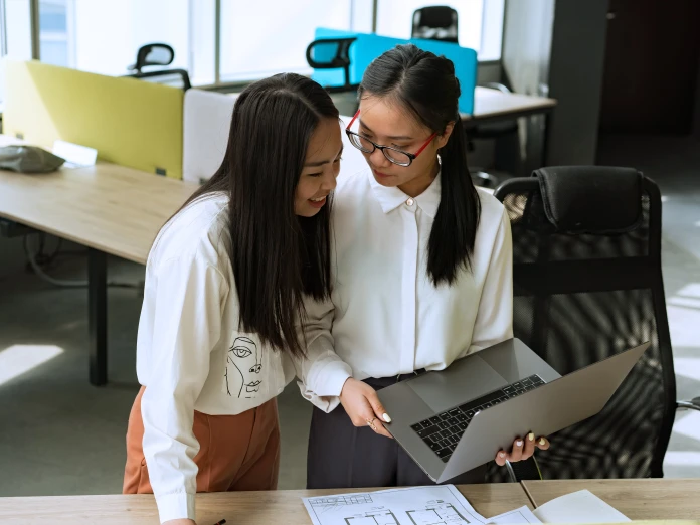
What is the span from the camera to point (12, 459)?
2907 millimetres

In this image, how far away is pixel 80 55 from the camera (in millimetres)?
5004

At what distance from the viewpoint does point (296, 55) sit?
20.4ft

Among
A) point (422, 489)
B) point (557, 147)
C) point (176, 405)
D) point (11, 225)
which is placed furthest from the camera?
point (557, 147)

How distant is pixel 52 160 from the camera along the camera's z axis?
3.71m

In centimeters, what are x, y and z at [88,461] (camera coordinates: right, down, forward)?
(-85, 65, 291)

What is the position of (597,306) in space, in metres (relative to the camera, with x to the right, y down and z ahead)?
(0.54, 0.10, 1.96)

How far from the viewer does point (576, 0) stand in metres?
6.48

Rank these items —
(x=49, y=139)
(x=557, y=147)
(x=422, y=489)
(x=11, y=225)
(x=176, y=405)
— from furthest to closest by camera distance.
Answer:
(x=557, y=147) → (x=49, y=139) → (x=11, y=225) → (x=422, y=489) → (x=176, y=405)

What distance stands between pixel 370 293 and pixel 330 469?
1.13 ft

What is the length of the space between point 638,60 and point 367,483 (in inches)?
312

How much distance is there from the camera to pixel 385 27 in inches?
268

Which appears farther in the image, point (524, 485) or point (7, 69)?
point (7, 69)

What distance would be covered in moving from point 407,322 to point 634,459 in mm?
745

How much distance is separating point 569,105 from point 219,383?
19.3 feet

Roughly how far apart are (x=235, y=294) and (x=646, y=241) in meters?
1.02

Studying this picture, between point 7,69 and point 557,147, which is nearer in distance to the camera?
point 7,69

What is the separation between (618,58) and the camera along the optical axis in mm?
8623

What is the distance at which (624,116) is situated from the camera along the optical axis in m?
8.82

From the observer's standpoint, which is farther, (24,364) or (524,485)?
(24,364)

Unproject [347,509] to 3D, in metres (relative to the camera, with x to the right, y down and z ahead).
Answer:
(0.00, 0.39, 1.41)

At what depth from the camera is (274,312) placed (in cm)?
137

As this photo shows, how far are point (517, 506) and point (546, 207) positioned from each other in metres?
0.67
